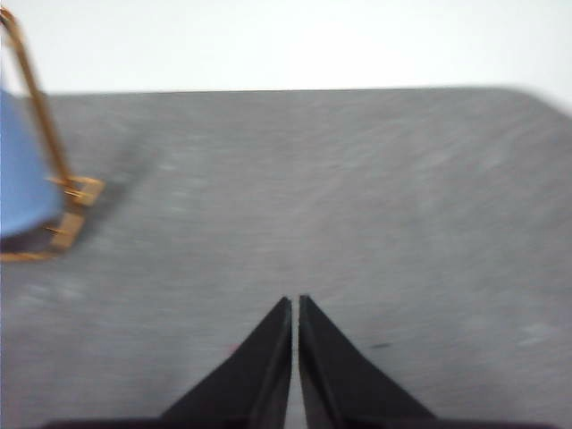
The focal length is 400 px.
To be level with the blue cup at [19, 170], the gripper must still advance 6.8 inches.
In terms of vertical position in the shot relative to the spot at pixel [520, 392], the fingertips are further up.
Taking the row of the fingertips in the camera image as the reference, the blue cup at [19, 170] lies above it.
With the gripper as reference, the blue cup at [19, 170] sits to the left.
